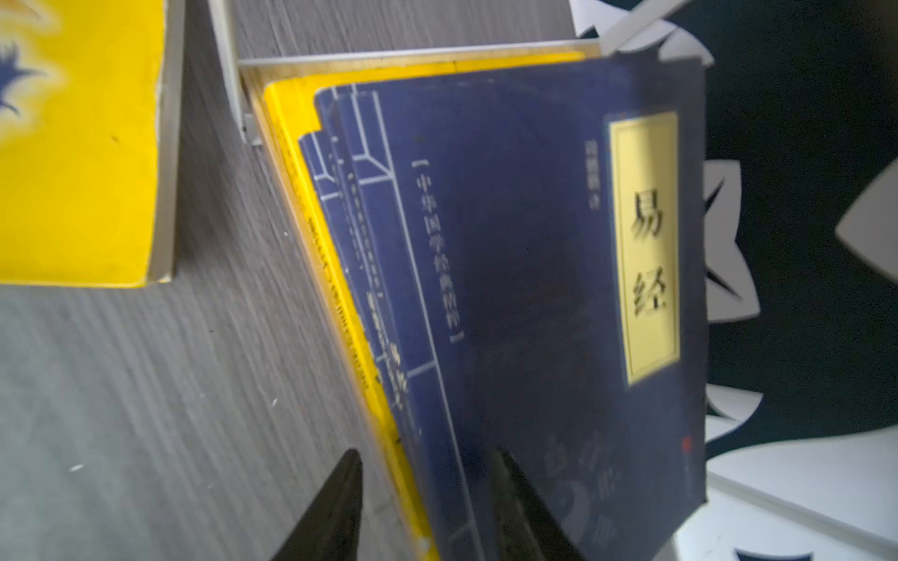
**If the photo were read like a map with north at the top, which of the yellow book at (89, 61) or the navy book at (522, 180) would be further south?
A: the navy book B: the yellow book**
A: the navy book

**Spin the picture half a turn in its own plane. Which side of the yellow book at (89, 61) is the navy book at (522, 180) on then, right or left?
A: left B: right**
A: left

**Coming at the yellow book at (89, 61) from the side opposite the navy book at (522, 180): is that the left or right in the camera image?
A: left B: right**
A: left

